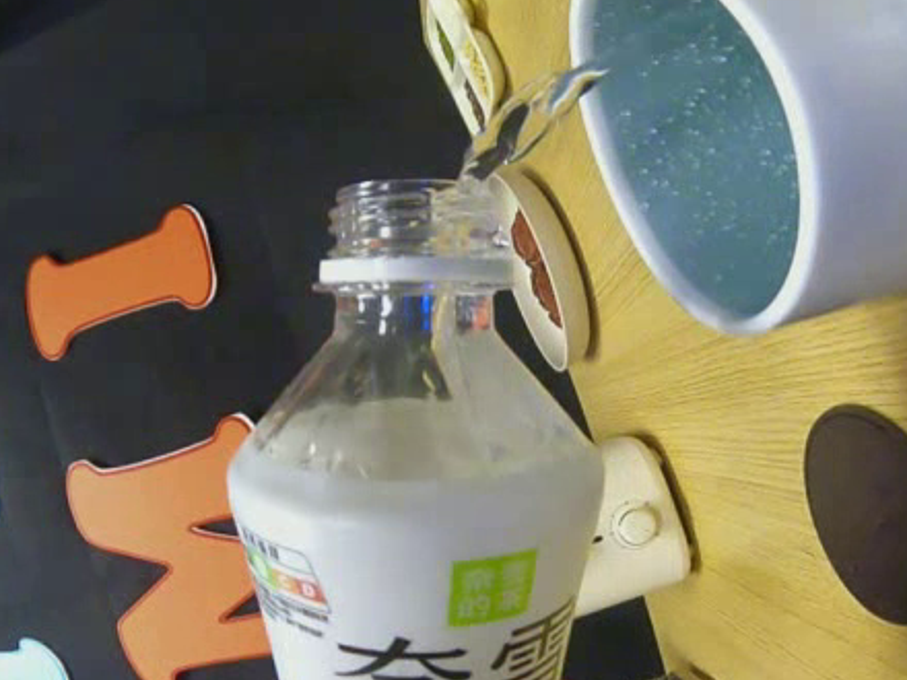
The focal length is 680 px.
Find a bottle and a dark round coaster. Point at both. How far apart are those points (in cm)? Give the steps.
Bottle: pixel (417, 474), depth: about 8.4 cm
Dark round coaster: pixel (875, 489), depth: about 20.5 cm
Offset in the image plane: about 16.9 cm
Depth offset = 20.5 - 8.4 = 12.1 cm
Total distance = sqrt(offset in the image plane^2 + depth offset^2) = sqrt(16.9^2 + 12.1^2) = 20.8 cm
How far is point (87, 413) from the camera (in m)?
0.810
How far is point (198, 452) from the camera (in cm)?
78.4
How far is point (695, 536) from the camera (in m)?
0.429
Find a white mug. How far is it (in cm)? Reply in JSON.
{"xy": [866, 128], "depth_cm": 6.5}
